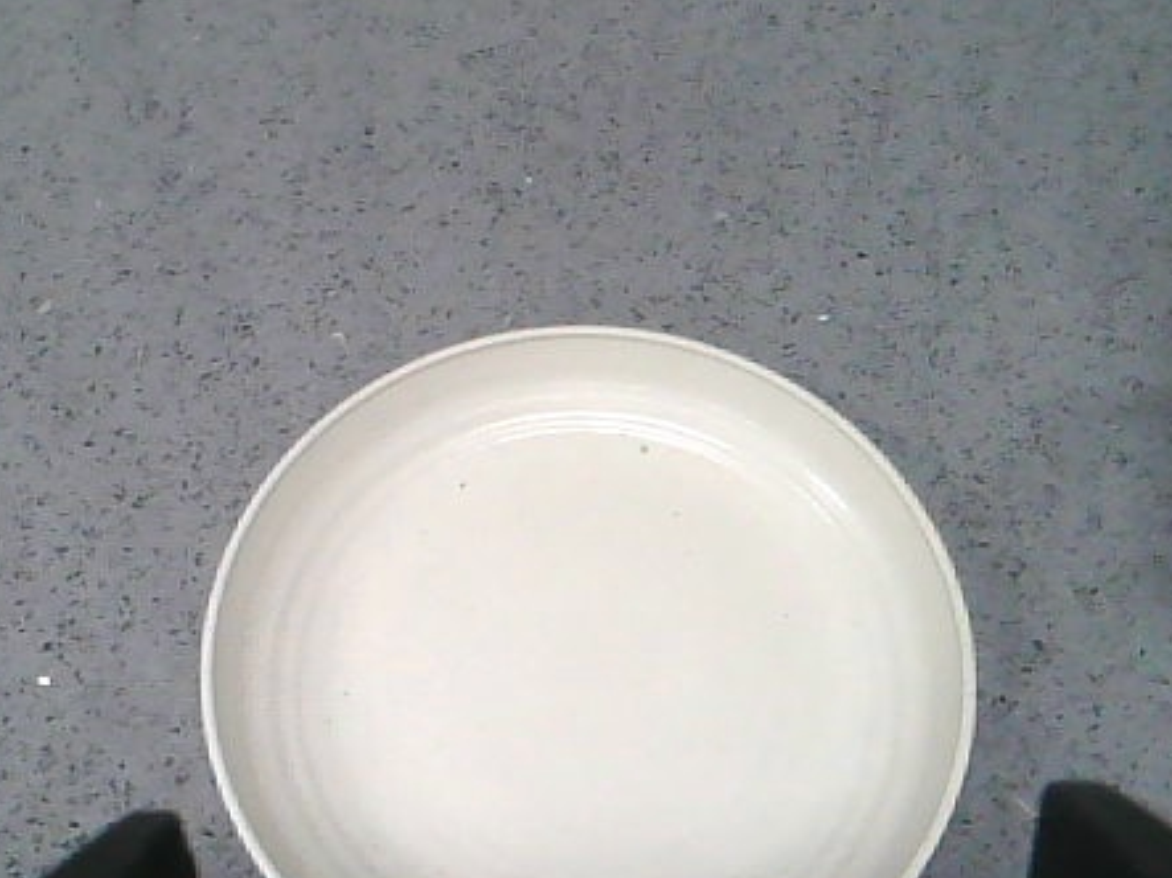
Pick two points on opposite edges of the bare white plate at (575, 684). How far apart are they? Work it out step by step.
True size ~ 19.0 cm
Opposite edges: (202, 684), (972, 684)
Apparent size = 972 - 202 = 770 px
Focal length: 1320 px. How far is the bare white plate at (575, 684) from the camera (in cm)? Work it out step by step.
Depth = focal length * true size / apparent size = 1320 * 19.0 / 770 = 32.6 cm
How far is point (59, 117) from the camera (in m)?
0.446
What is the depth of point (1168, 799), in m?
0.348
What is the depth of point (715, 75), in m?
0.471
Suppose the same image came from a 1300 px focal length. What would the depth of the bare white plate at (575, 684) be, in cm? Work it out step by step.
Depth = focal length * true size / apparent size = 1300 * 19.0 / 770 = 32.1 cm
